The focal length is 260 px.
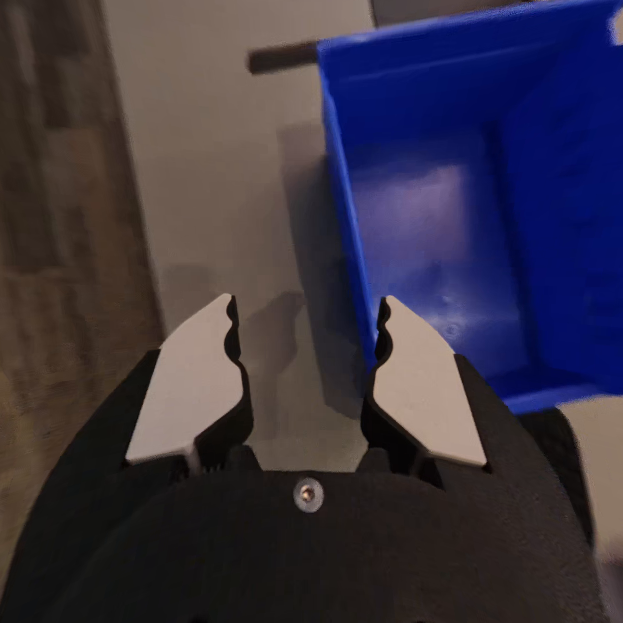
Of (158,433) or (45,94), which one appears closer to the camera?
(158,433)

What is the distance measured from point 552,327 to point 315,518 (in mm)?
319

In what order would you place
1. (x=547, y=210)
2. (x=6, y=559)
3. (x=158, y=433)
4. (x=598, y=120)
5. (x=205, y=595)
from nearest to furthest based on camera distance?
(x=205, y=595) < (x=158, y=433) < (x=598, y=120) < (x=547, y=210) < (x=6, y=559)

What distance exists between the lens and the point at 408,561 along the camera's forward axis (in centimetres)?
4.2

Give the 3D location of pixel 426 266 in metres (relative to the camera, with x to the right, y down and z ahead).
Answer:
(0.119, -0.046, 0.271)

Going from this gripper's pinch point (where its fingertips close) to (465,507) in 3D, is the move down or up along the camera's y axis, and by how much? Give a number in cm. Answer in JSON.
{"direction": "down", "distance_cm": 4.4}

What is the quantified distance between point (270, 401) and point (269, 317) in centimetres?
8.6

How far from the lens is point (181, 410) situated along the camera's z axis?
6.9 cm

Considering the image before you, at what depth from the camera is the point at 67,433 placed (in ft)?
3.127

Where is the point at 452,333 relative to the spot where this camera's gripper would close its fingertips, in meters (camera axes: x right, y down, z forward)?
(0.148, 0.031, 0.128)

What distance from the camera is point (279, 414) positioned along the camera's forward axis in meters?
0.266

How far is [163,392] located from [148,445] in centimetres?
1.6

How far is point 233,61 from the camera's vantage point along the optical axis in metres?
0.268

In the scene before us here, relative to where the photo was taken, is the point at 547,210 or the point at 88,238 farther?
the point at 88,238

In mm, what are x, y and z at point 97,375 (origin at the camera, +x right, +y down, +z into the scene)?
(-784, 235, 957)

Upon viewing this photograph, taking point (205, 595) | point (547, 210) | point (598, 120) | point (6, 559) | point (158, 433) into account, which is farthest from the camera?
point (6, 559)

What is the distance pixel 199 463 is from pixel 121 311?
1.120m

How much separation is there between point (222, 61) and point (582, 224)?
37.0 centimetres

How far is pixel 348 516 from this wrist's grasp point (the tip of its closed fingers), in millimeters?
108

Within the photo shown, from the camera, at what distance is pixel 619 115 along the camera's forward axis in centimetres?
18.3

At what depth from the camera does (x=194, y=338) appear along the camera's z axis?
0.307 ft

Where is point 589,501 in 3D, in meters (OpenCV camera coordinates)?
(0.278, 0.190, 0.261)

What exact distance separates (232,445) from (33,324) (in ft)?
4.361

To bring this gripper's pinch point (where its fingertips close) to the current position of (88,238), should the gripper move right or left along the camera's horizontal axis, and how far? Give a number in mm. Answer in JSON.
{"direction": "left", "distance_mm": 821}

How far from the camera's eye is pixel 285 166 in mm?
269

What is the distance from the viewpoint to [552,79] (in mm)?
219
